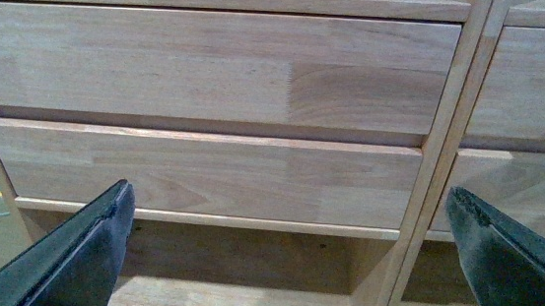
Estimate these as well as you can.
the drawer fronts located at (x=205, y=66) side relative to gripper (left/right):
left
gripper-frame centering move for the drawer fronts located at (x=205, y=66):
left: 6.1 cm / down: 9.9 cm
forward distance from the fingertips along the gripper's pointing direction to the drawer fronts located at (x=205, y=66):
32.2 cm
